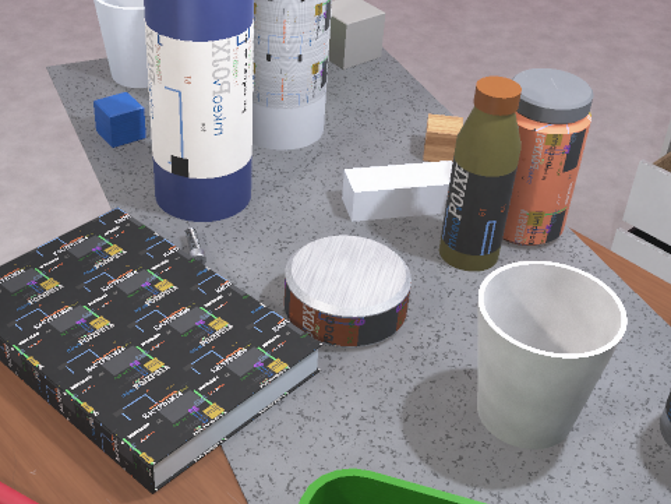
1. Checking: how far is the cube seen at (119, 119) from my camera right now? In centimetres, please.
82.5 centimeters.
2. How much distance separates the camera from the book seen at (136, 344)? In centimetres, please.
62.0 centimeters.
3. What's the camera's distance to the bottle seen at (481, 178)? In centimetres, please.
68.7 centimeters.
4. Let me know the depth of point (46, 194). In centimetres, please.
232.8 centimeters.
